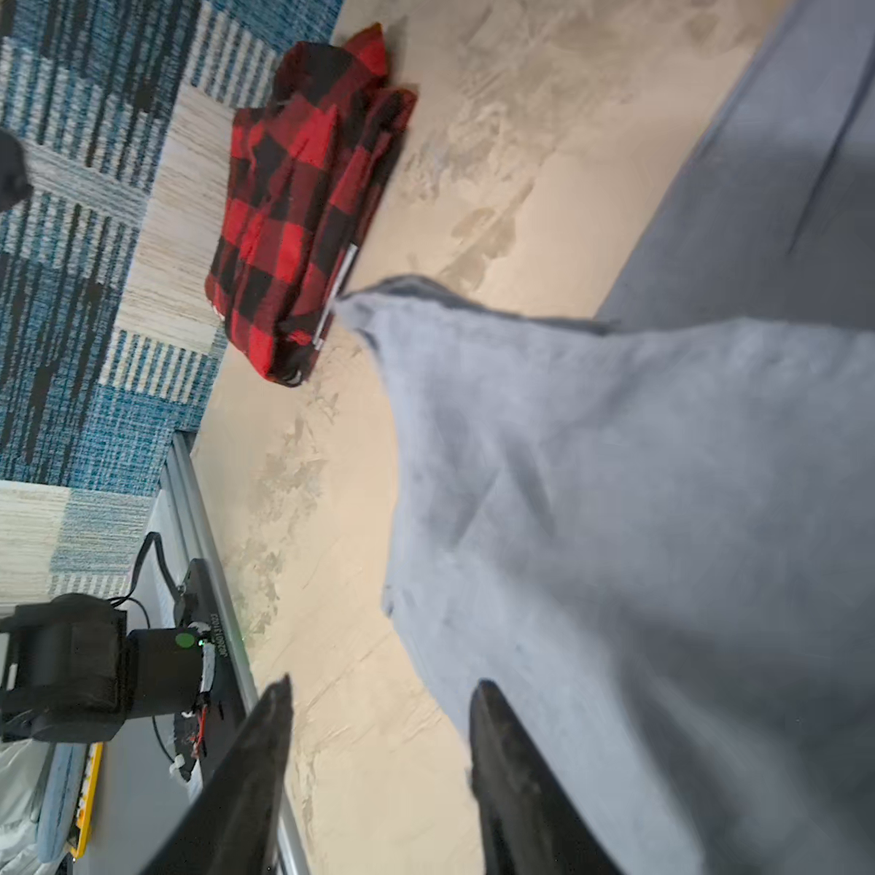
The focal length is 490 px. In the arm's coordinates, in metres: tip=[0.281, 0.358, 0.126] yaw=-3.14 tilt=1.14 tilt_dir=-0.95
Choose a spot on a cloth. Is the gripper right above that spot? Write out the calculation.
Cloth: at (317, 147)
Going straight down, the gripper lands at: (642, 678)
Offset right in the image ≈ -0.132 m
Offset up in the image ≈ 0.297 m
Image right, in the arm's axes = (cos(yaw), sin(yaw)) = (cos(-3.14), sin(-3.14)) = (-1.000, -0.002)
Image up, in the arm's axes = (-sin(yaw), cos(yaw)) = (0.002, -1.000)
Move = offset right × image right + offset up × image up = -0.132 × (-1.000, -0.002) + 0.297 × (0.002, -1.000) = (0.133, -0.297) m
Target = tip + move = (0.281, 0.358) + (0.133, -0.297) = (0.414, 0.061) m
Distance to move = √(0.133² + (-0.297)²) = 0.325 m
Lined up (within 0.02 m)? 0.325 ≥ 0.02, so no
